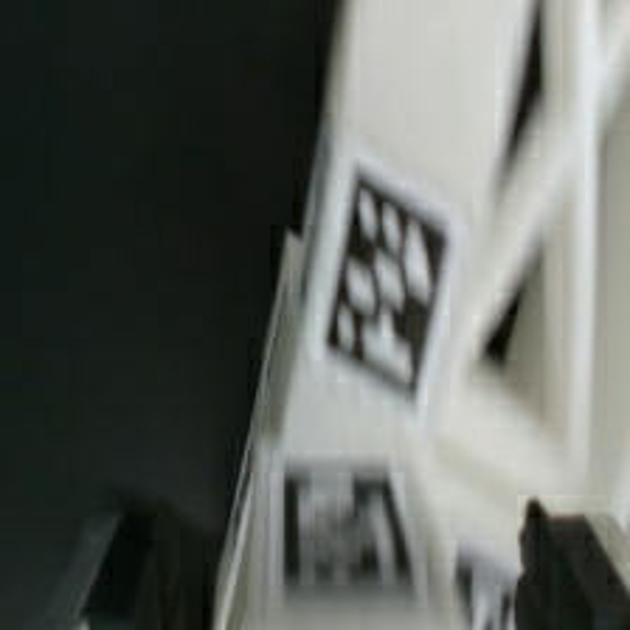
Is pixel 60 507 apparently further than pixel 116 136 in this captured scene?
Yes

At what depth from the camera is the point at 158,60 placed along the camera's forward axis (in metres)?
0.17

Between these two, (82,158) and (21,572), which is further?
(21,572)

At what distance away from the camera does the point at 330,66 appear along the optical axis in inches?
6.77

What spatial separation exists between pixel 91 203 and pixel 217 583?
105 millimetres

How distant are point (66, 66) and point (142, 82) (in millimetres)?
27

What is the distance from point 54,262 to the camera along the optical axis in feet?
0.58

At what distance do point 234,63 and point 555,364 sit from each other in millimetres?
141

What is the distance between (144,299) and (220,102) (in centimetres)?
5.5

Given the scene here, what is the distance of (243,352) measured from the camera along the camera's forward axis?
0.615 feet

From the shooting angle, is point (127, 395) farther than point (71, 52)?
Yes

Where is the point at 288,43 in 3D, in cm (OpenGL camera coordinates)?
(-1.2, 5.7, -17.0)

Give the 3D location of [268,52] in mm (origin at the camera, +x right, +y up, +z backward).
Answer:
(-19, 55, -170)

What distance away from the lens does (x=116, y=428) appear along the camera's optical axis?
18.9 centimetres

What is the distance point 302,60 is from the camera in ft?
0.56

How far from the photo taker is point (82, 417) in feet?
0.61

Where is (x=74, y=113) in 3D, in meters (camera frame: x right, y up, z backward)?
(-0.093, 0.042, -0.169)

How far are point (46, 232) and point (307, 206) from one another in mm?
102

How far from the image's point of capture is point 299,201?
180 mm

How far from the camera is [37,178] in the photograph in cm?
17.1
